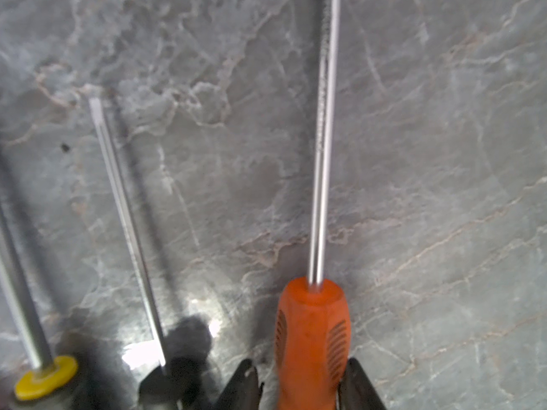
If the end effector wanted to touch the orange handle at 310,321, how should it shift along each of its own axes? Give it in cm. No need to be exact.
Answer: About 0 centimetres right, 3 centimetres up and 0 centimetres back.
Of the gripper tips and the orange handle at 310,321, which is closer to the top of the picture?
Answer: The orange handle at 310,321 is closer to the top edge than the gripper tips.
